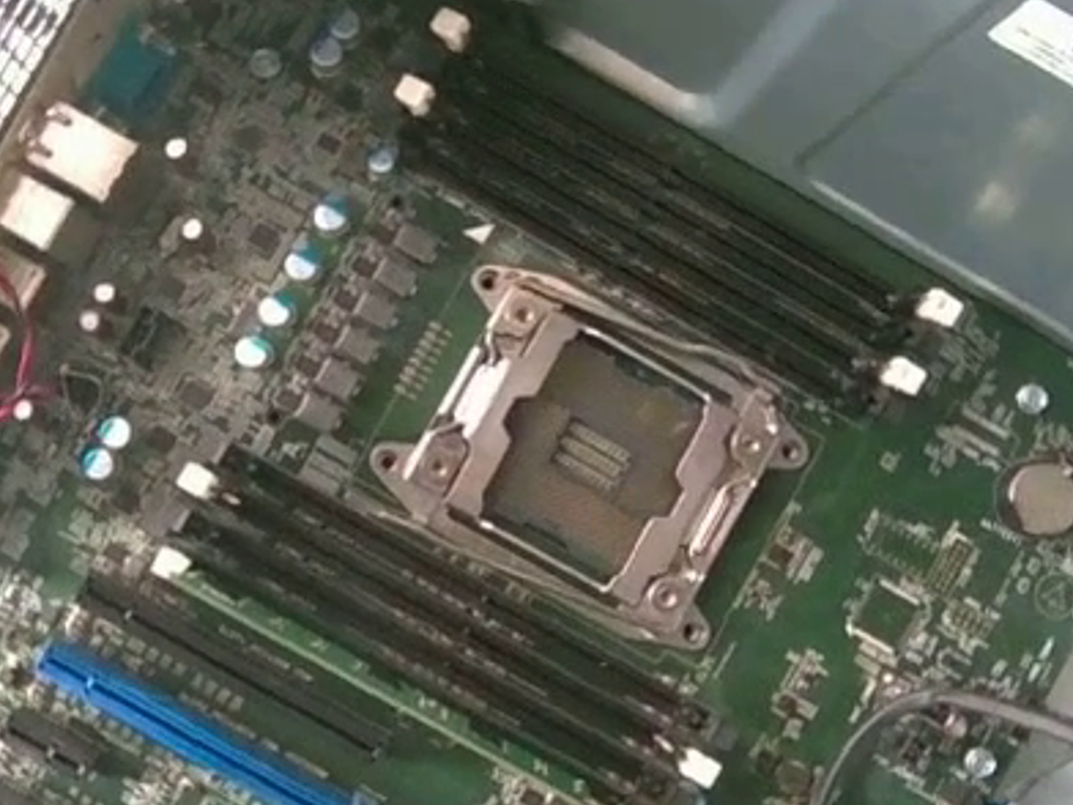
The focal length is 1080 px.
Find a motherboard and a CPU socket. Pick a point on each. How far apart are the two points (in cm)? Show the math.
Motherboard: pixel (494, 458), depth ~ 28.4 cm
CPU socket: pixel (598, 450), depth ~ 29.2 cm
Gap across the image ~ 2.8 cm
Depth gap = 29.2 - 28.4 = 0.8 cm
Distance = sqrt(gap across the image**2 + depth gap**2) = sqrt(2.8**2 + 0.8**2) = 2.9 cm
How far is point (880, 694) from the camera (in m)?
0.295
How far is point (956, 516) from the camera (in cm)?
29.7
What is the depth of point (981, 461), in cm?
29.7
